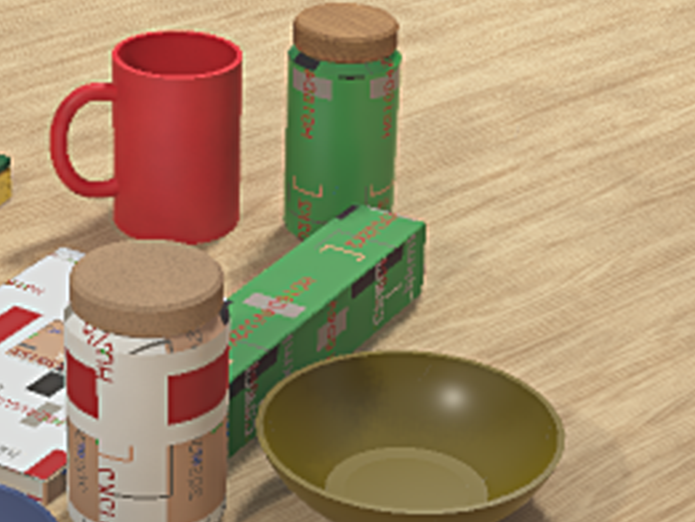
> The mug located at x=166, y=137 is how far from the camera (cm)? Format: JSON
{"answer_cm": 113.1}
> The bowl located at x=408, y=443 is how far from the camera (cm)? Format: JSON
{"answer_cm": 97.8}
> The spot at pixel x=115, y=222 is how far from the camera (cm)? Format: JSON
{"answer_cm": 117.8}
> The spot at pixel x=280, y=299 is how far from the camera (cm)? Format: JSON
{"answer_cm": 102.0}
